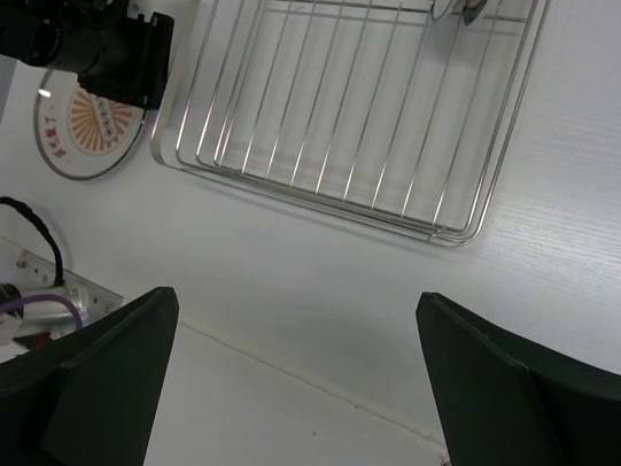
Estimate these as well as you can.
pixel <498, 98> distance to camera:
16.4 inches.
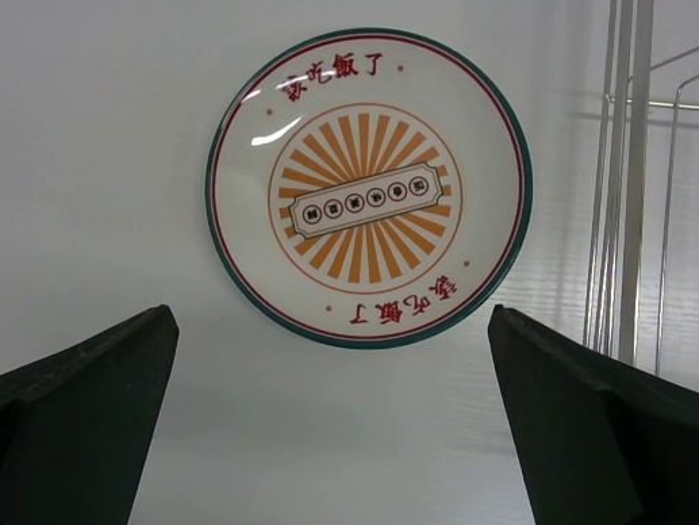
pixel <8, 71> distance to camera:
14.5 inches.
